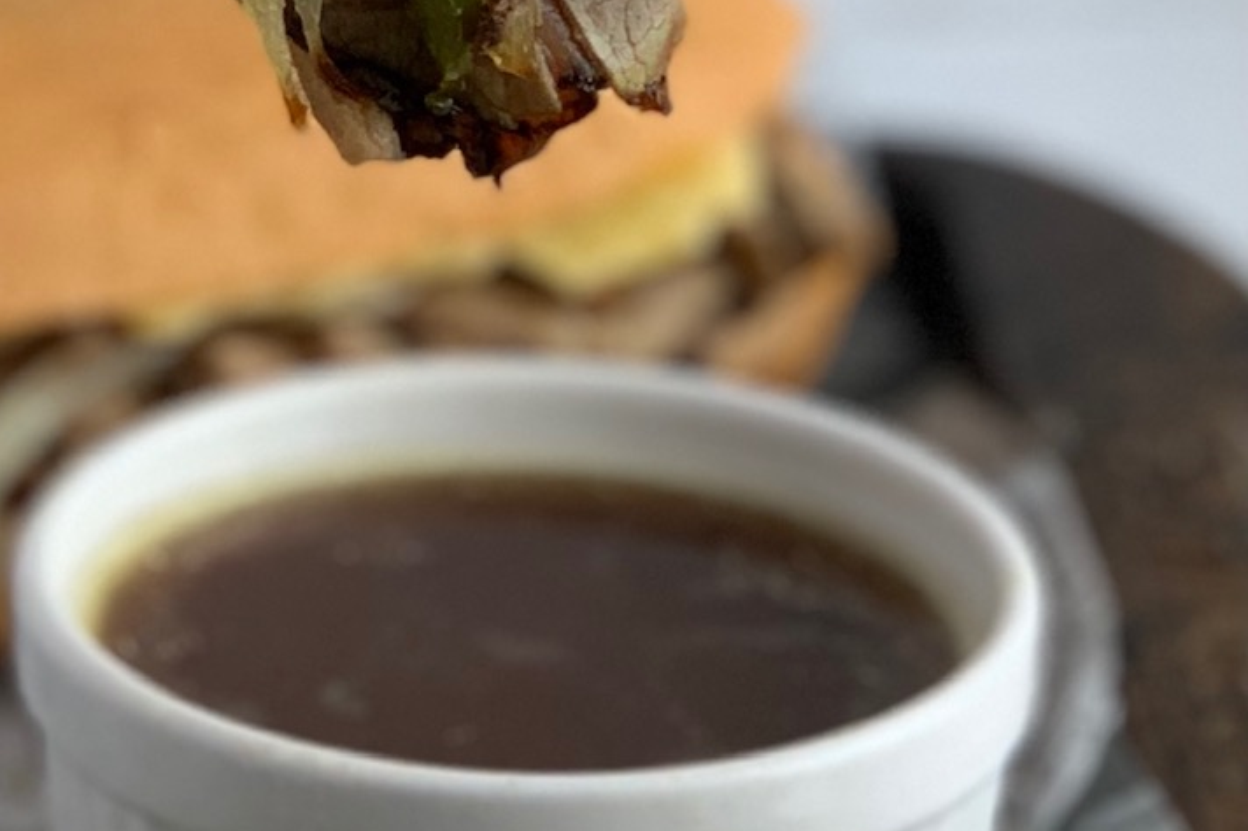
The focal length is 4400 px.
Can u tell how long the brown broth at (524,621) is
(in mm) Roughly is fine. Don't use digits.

seventy-nine millimetres

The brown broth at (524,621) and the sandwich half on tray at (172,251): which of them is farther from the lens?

the sandwich half on tray

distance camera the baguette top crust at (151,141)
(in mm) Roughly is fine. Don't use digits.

four hundred ninety-two millimetres

